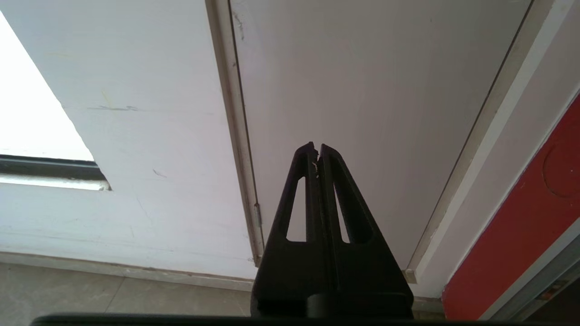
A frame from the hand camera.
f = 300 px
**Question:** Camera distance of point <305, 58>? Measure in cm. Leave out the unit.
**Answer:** 58.4

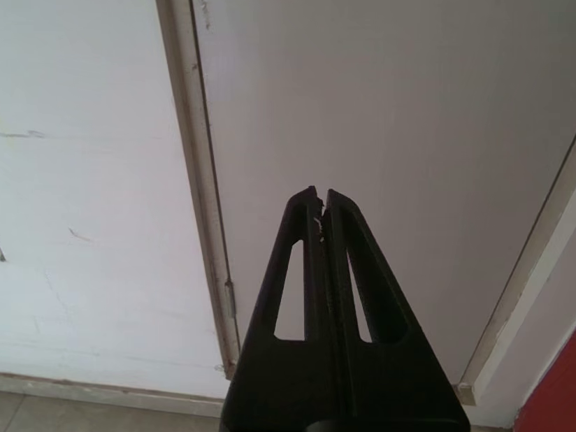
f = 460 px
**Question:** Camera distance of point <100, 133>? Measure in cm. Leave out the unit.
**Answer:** 65.5

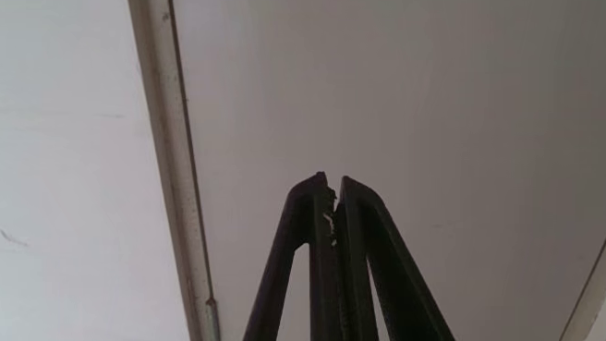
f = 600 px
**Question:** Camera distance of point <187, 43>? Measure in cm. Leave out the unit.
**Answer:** 63.9

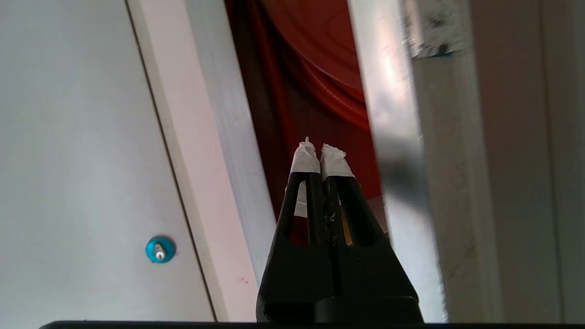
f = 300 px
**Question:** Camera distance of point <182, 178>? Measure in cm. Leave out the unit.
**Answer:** 51.5

